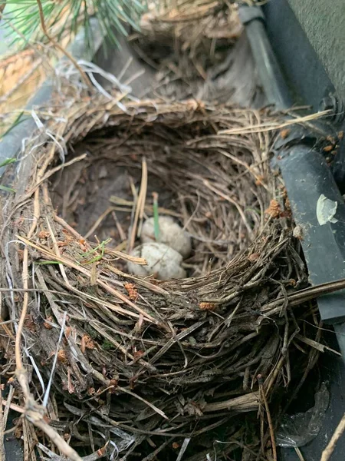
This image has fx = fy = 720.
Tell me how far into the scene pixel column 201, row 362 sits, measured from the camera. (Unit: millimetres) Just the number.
269
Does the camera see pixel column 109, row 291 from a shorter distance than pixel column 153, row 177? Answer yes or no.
Yes
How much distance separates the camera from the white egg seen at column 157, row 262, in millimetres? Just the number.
315
